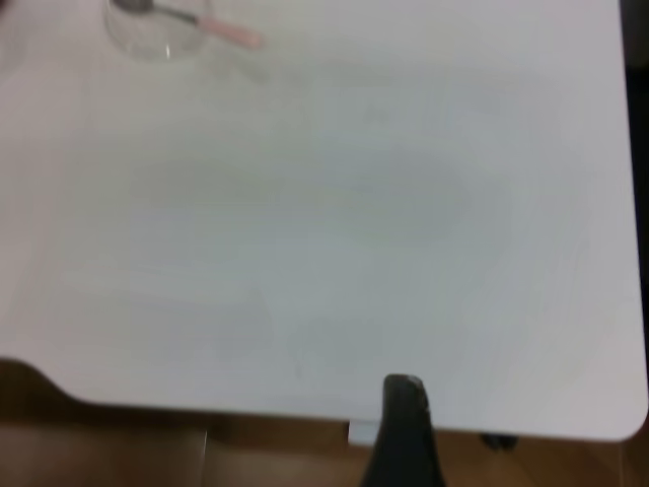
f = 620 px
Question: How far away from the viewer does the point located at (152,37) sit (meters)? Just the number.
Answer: 0.504

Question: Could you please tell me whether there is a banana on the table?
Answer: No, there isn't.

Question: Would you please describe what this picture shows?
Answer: A blurry view from above shows a mostly empty white tabletop with a clear round container and a pink-handled utensil near the top left, a brown floor below, and a dark gripper finger at the bottom edge.

